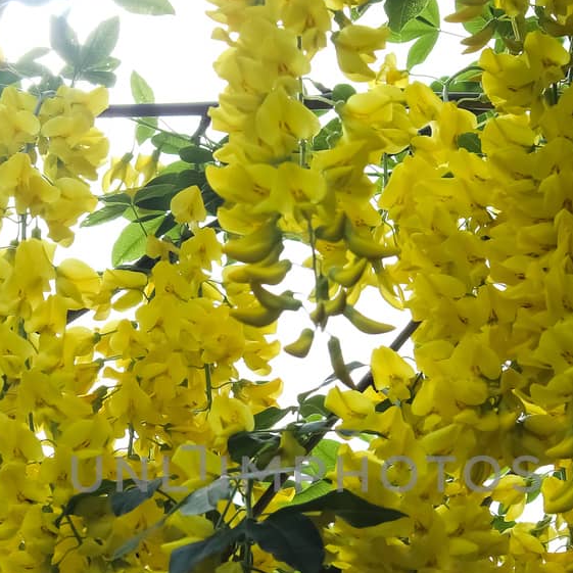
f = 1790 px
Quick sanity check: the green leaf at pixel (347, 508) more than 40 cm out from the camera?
yes
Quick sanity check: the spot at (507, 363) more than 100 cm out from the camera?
no
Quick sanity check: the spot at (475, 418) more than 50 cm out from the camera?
yes
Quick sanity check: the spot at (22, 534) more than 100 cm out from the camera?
no
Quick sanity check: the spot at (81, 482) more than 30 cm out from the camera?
yes
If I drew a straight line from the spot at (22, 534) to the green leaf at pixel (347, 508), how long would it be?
~12.6 cm
